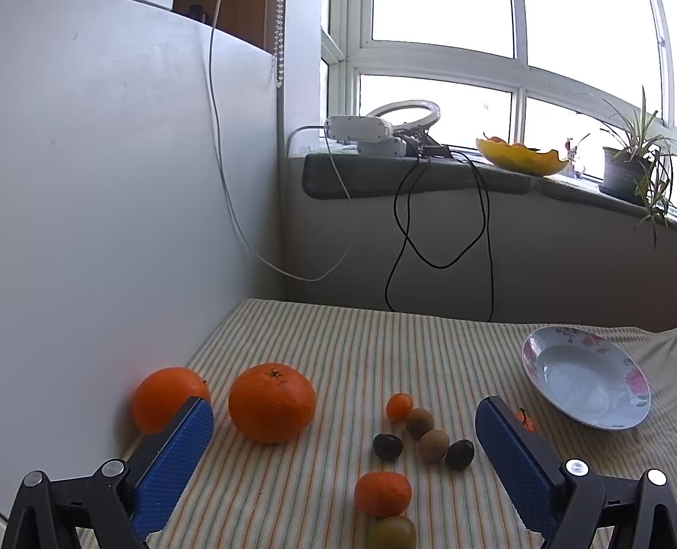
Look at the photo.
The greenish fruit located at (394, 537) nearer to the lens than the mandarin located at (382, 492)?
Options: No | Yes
Yes

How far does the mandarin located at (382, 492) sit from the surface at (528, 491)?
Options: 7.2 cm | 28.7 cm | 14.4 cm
14.4 cm

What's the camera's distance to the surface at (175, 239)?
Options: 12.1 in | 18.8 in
12.1 in

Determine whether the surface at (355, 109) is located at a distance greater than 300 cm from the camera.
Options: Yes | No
No

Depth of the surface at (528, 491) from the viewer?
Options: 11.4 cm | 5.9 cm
5.9 cm

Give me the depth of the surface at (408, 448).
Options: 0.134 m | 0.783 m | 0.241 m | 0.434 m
0.241 m

